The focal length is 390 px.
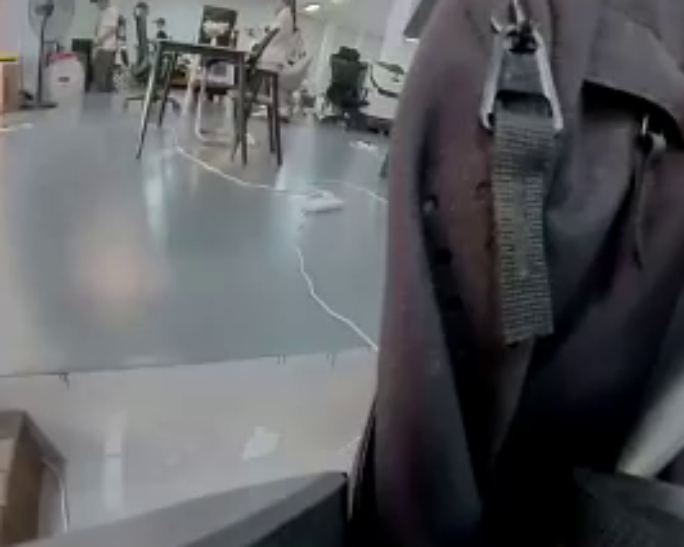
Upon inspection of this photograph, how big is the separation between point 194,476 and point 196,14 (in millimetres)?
5497

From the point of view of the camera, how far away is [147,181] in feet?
6.966

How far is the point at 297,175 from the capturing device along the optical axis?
258.0 cm

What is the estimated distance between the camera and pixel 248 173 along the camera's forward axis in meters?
2.456

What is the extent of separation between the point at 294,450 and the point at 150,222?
119.8 centimetres

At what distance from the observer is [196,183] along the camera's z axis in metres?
2.179

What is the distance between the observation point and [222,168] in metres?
2.480

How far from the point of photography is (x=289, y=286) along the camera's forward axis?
1.392m

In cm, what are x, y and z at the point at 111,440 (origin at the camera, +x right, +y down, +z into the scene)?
(-59.2, 40.1, 91.6)

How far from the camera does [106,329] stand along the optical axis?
1.067m

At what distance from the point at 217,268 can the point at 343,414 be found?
2.360 ft

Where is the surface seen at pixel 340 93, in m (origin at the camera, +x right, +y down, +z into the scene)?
(-0.094, -2.400, 5.047)

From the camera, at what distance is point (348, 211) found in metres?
2.142

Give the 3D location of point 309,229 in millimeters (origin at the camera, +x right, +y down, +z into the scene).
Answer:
(-152, -204, 1854)

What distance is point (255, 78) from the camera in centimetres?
265.1
